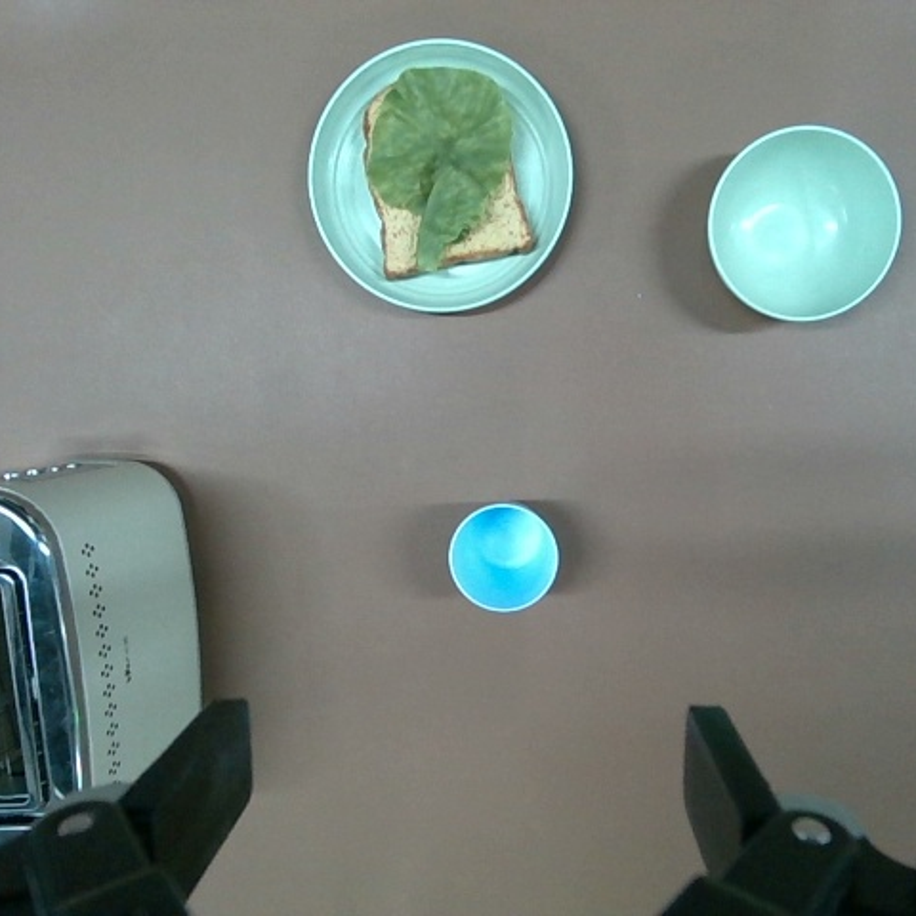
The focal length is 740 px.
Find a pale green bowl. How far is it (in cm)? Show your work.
Position in the image: (804, 210)
Edge pixels: (804, 126), (804, 319)
Span in pixels = 319 - 126 = 193 px
Actual span ≈ 13.4 cm
Distance from the camera = focal length · actual span / span in pixels = 740 · 13.4 / 193 = 51.4 cm
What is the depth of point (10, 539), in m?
0.43
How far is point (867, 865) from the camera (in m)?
0.10
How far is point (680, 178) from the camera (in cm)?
57.1
